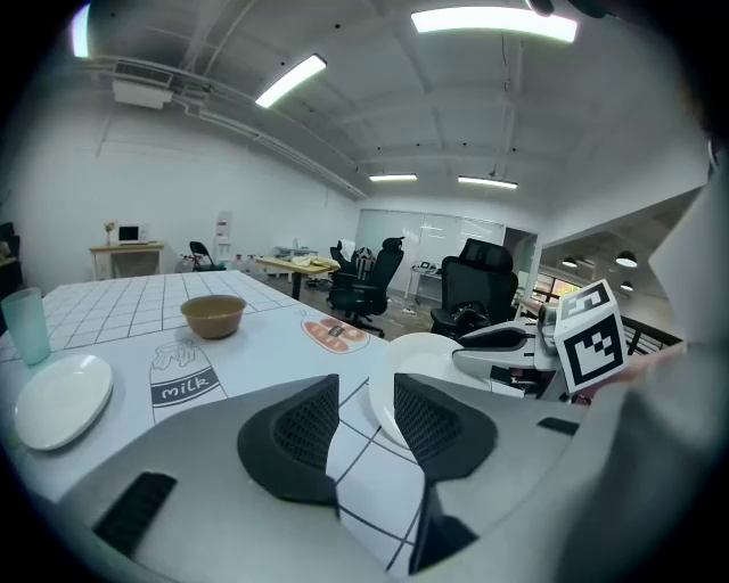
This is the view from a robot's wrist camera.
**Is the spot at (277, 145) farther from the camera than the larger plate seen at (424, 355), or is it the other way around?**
The spot at (277, 145)

